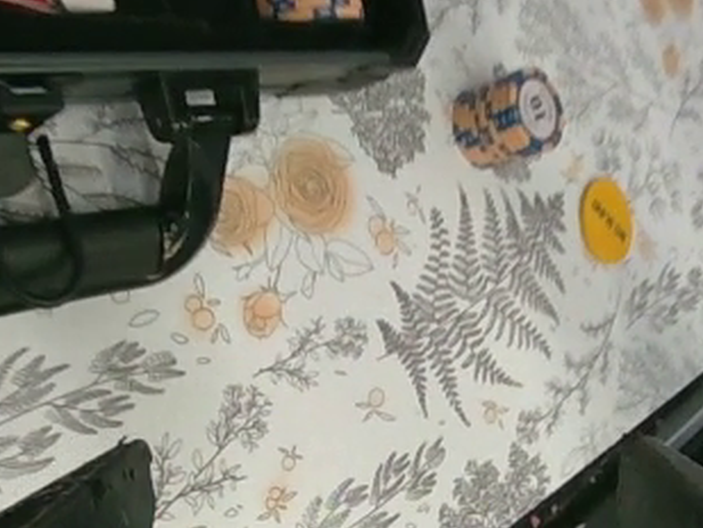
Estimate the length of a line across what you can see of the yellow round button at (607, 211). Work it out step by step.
Real size: about 4.8 cm
Edge pixels: (607, 178), (607, 262)
Size in the image = 262 - 178 = 84 px
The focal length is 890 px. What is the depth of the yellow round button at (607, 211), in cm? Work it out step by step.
Distance = focal length * real size / size in the image = 890 * 4.8 / 84 = 50.9 cm
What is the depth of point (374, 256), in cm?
37.7
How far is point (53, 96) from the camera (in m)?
0.23
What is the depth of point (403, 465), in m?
0.38
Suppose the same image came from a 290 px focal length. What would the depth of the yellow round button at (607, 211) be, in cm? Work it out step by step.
Distance = focal length * real size / size in the image = 290 * 4.8 / 84 = 16.6 cm
